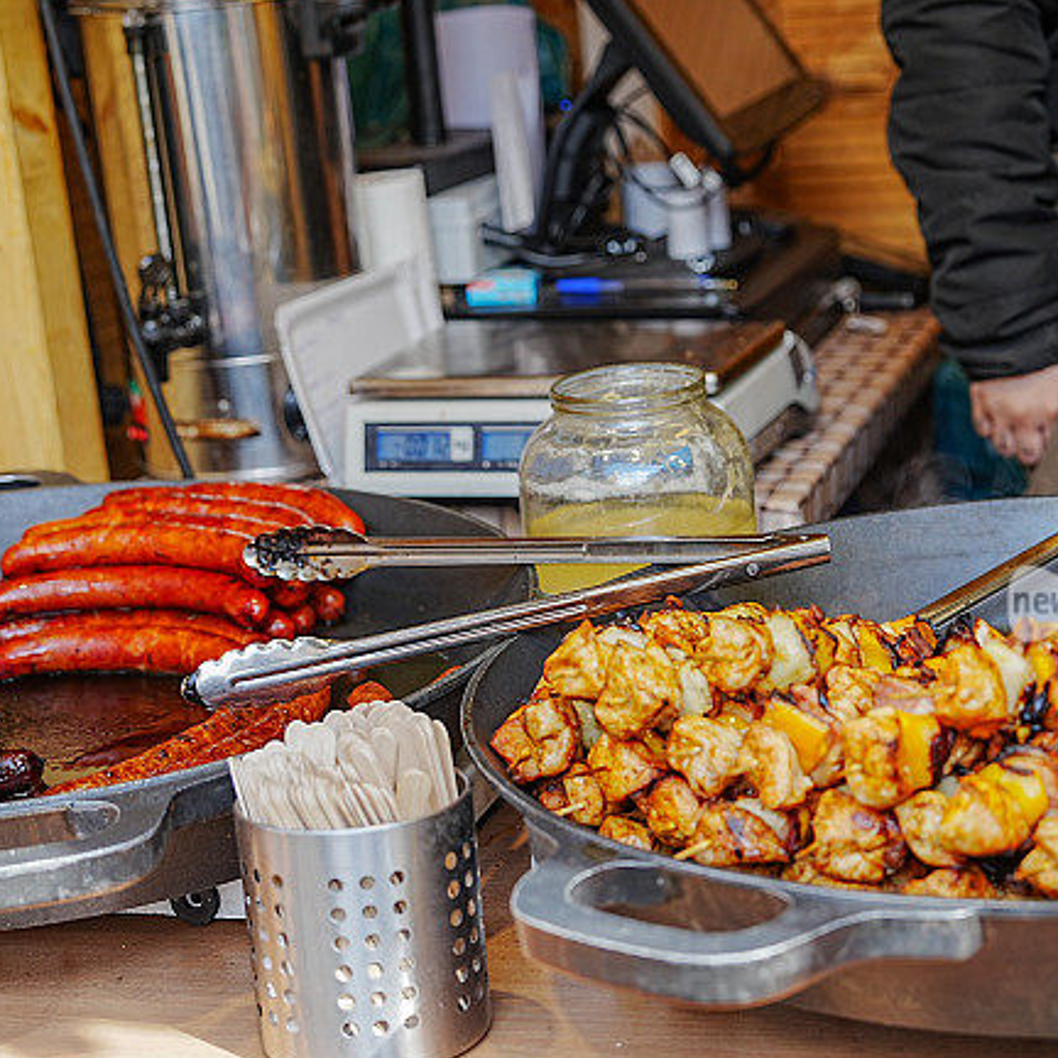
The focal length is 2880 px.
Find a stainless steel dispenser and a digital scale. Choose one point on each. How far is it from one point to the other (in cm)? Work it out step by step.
Stainless steel dispenser: pixel (226, 189), depth ≈ 233.7 cm
Digital scale: pixel (508, 393), depth ≈ 219.1 cm
Offset in the image plane ≈ 29.0 cm
Depth offset = 233.7 − 219.1 = 14.6 cm
Straight-line distance = √(offset in the image plane² + depth offset²) = √(29.0² + 14.6²) = 32.5 cm
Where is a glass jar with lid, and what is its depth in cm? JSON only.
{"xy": [633, 464], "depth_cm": 168.2}
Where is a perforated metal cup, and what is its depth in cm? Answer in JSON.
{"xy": [368, 944], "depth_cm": 133.1}
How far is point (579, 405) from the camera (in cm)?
166.0
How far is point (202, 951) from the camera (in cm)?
149.1
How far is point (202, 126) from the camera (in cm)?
231.3
